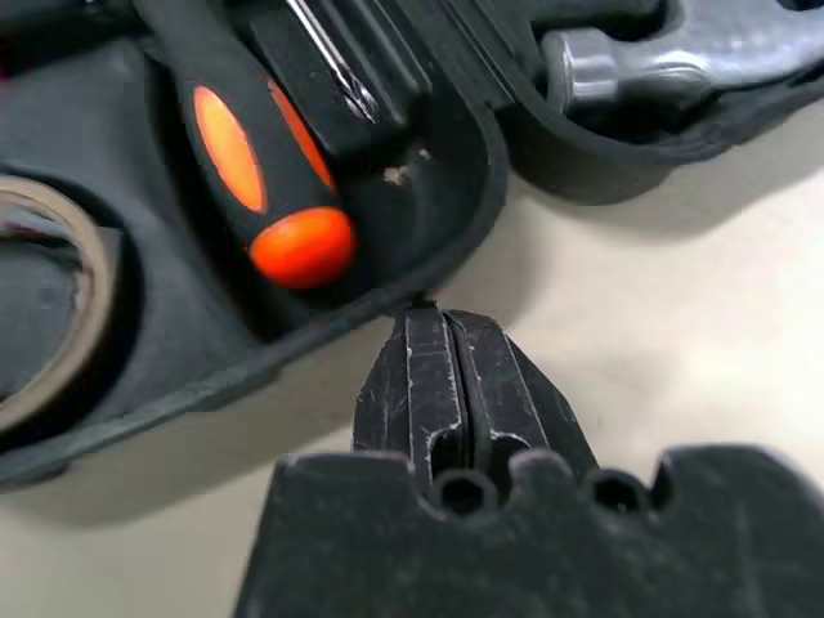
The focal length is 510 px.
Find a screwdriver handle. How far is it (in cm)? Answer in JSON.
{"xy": [271, 180], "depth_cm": 10.8}
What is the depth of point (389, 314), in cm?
11.0
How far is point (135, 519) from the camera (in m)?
0.097
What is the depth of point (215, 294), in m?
0.099
